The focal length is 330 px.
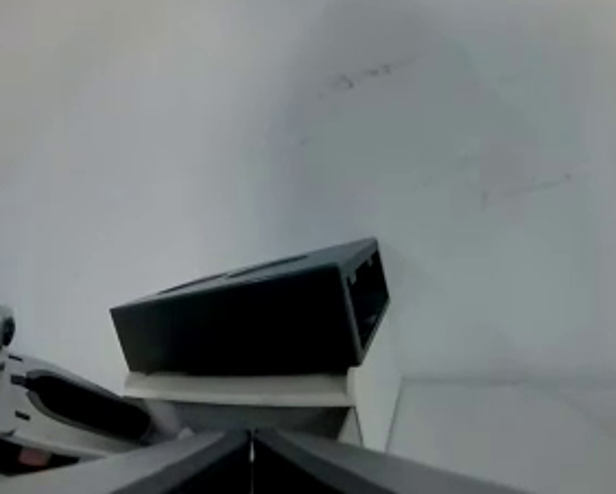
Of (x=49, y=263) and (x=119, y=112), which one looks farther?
(x=49, y=263)

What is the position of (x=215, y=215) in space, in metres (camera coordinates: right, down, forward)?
(-0.115, -0.041, 0.401)

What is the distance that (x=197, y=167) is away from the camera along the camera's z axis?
40.2cm

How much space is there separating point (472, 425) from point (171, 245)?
16.77 inches

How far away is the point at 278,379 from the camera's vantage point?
0.234 meters

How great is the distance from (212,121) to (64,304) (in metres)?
0.523

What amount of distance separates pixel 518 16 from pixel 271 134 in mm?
277

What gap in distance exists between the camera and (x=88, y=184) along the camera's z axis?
0.490m

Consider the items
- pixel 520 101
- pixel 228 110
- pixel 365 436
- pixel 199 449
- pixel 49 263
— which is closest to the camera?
pixel 199 449

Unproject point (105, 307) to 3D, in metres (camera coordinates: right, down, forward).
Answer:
(-0.359, 0.108, 0.514)

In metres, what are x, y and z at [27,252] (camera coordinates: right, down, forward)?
(-0.664, 0.007, 0.615)

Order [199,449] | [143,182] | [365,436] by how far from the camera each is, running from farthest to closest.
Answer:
[143,182] → [365,436] → [199,449]

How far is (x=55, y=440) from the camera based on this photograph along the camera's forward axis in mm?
112

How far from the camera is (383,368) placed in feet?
0.890

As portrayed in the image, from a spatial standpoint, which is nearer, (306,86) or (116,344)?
(306,86)

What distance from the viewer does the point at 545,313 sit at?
287 mm

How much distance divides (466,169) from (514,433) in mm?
266

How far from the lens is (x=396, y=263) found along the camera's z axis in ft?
1.091

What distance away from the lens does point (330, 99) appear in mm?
332

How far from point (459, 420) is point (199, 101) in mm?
471

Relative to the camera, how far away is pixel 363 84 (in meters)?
0.319

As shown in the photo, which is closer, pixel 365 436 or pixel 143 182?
pixel 365 436

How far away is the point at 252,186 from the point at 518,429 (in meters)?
0.390
